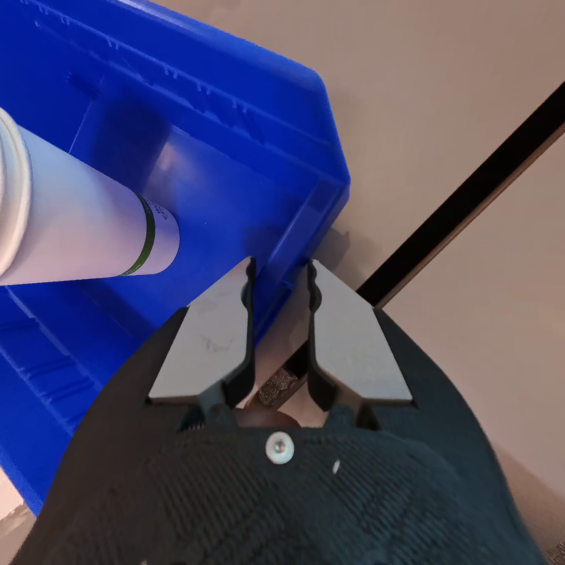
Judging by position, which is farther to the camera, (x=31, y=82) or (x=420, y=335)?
(x=31, y=82)

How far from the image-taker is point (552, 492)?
0.14 meters

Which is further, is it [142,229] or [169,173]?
[169,173]

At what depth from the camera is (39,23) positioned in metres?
0.17

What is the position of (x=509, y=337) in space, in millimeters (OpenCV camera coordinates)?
(138, 34, 144)

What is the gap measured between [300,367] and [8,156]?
0.19m

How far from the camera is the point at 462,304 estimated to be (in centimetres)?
15.1

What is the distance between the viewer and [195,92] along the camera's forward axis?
0.410 ft

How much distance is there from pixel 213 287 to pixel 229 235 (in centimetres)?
9.3

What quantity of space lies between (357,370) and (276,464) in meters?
0.03

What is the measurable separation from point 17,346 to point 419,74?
1.067ft

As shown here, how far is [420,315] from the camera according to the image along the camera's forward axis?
158 mm

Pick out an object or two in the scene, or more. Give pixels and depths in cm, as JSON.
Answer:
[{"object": "nested cups", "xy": [76, 232], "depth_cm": 12.1}, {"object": "blue bin", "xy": [232, 128], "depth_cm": 13.8}, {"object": "counter", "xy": [458, 91], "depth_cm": 15.3}]

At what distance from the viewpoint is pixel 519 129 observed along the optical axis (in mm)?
145

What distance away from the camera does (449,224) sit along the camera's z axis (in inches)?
6.10

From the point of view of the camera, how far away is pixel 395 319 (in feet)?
0.53

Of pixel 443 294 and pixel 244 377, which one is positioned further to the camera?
pixel 443 294

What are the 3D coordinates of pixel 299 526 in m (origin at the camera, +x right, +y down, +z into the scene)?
(0.003, 0.041, 0.040)
